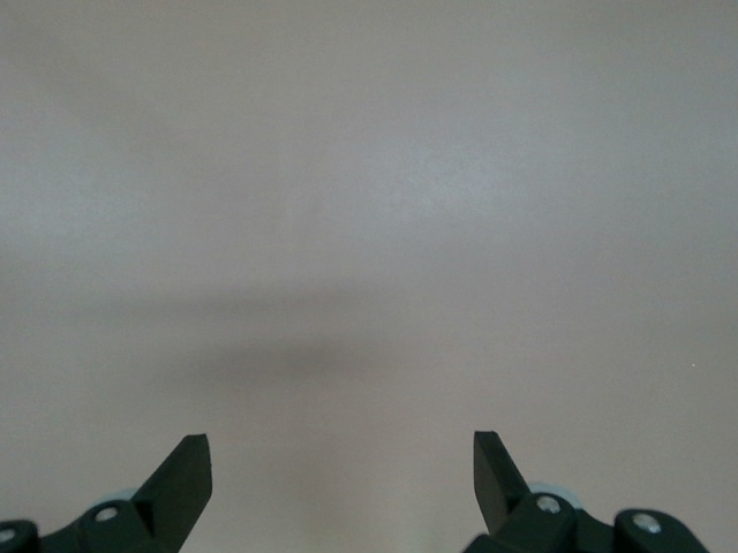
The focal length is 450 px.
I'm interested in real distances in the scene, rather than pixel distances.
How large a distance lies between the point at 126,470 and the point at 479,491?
0.705 metres

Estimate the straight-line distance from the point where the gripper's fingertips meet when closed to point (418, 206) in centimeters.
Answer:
47.9

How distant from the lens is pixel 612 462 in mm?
648

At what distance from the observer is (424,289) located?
24.56 inches

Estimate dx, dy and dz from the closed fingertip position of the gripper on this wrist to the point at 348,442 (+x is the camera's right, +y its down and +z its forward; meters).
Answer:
(-0.023, 0.183, 0.491)

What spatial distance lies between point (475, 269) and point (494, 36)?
307 mm

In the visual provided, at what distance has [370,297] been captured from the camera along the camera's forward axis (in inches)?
24.69

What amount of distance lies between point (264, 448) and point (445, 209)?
1.436 feet

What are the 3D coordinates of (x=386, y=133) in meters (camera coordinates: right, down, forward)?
(0.020, -0.195, 0.599)

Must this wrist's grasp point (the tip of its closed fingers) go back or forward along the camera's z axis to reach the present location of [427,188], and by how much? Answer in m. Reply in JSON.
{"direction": "forward", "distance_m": 0.443}

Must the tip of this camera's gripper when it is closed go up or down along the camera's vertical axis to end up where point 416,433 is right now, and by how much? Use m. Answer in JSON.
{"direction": "down", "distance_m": 0.168}

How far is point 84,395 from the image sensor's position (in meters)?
0.657

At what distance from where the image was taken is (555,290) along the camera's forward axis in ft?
2.032

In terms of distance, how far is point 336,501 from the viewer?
0.669m

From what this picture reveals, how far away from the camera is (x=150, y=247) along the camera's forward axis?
625 mm

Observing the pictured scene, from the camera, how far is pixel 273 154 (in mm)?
606

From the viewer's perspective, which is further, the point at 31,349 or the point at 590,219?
the point at 31,349

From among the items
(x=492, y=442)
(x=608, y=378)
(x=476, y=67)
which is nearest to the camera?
(x=492, y=442)

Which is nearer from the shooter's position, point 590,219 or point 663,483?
point 590,219

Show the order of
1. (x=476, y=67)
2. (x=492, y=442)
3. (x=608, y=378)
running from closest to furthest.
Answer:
(x=492, y=442) → (x=476, y=67) → (x=608, y=378)

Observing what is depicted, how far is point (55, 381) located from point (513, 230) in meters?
0.700

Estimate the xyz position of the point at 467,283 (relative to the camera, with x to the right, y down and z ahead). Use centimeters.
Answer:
(13.3, 0.8, 62.2)

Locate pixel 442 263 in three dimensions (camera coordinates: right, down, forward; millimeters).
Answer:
(97, -21, 619)

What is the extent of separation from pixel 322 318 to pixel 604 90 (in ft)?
1.603

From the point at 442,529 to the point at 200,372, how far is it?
1.417 feet

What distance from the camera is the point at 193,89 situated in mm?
597

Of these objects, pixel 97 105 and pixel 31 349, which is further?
pixel 31 349
